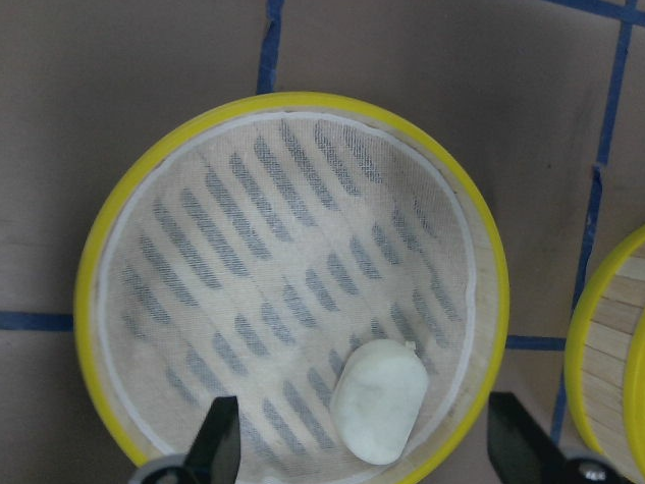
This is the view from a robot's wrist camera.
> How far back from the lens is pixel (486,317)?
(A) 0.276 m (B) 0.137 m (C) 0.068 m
A
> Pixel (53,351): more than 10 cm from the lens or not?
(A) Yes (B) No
A
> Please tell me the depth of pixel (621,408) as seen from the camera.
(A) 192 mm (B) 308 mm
B
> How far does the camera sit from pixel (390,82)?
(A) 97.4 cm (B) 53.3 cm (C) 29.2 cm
C
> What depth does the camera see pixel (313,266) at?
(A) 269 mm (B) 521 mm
A
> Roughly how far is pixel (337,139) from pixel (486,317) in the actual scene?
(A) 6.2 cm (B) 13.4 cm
B
